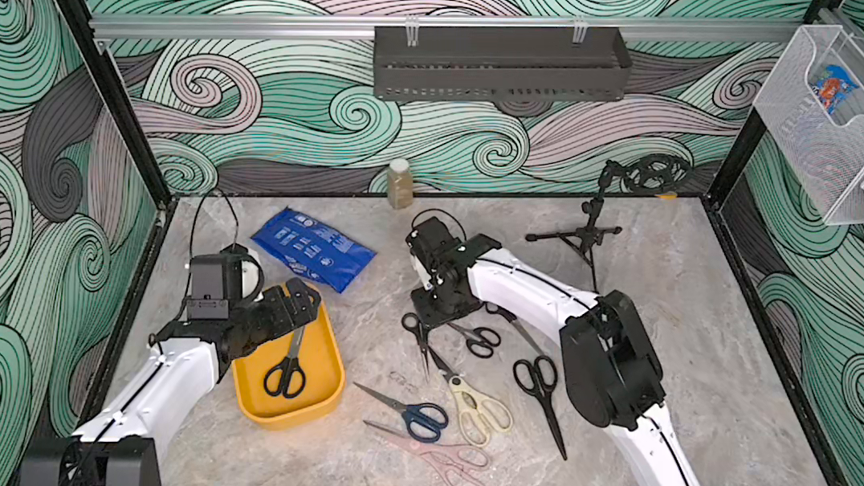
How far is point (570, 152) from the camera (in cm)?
120.1
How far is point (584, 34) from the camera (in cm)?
95.5
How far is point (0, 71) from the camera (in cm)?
79.6
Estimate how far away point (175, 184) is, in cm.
126.4
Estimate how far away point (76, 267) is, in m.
0.969
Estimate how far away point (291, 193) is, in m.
1.286
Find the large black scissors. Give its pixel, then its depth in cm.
(528, 375), 96.9 cm
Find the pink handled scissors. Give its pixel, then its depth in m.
(459, 464), 0.871 m
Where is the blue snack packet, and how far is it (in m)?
(315, 251), 1.106 m
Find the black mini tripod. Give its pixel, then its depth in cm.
(587, 236), 107.6 cm
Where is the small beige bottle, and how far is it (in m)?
(399, 181), 1.157 m
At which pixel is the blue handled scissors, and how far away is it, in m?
(424, 421), 0.912 m
